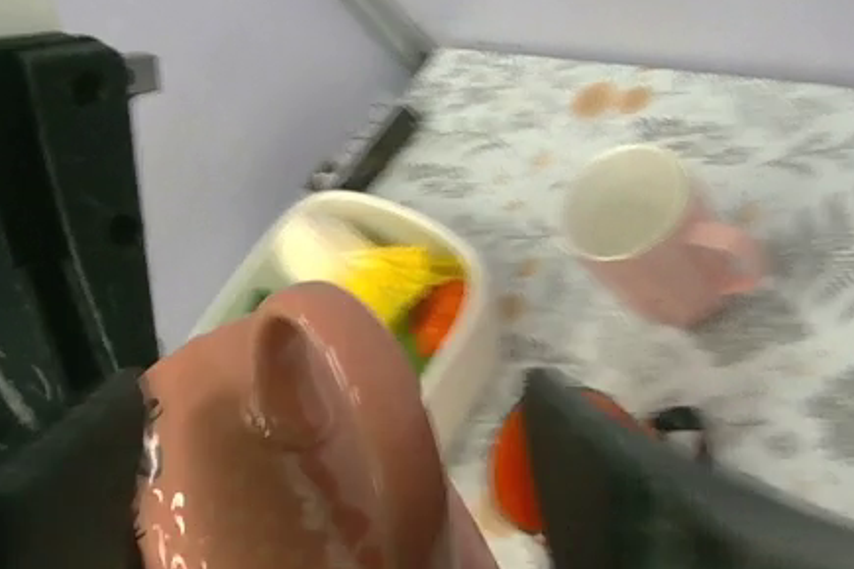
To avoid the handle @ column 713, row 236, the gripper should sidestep left.
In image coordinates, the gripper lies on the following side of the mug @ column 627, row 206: left.
